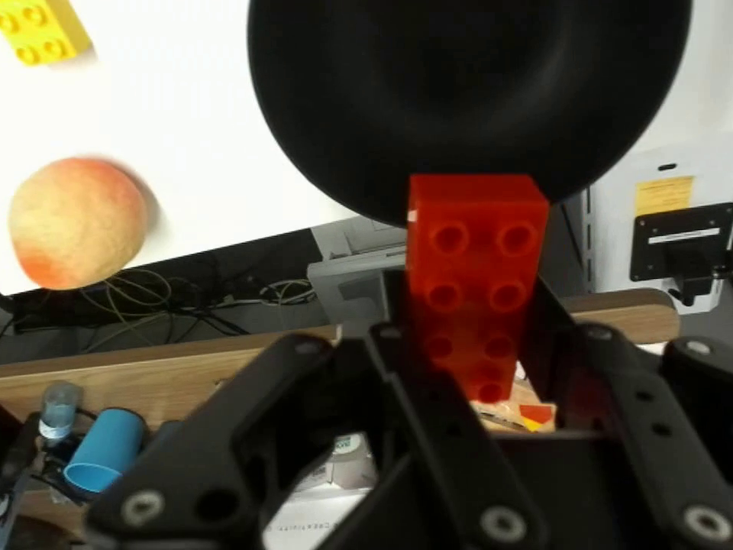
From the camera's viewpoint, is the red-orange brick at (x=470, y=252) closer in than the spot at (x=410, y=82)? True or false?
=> true
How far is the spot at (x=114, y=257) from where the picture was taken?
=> approx. 33.1 centimetres
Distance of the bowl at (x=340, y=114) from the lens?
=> approx. 28.1 centimetres
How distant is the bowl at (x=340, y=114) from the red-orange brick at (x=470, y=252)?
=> approx. 16.3 centimetres
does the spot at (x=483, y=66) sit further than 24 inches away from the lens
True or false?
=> false
